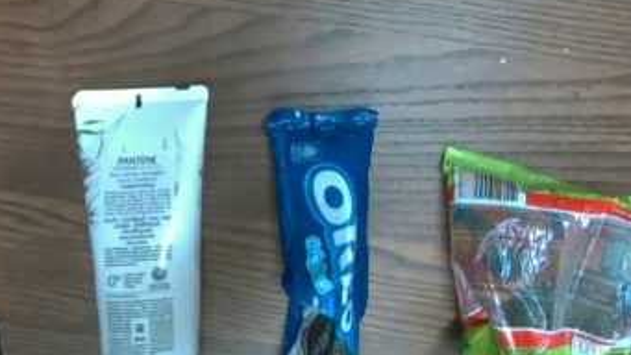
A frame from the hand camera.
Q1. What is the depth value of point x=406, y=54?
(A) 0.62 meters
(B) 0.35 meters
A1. (B) 0.35 meters

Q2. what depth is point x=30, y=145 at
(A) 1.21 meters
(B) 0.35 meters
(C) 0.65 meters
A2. (B) 0.35 meters

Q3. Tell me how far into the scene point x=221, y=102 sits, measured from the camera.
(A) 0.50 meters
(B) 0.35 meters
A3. (B) 0.35 meters

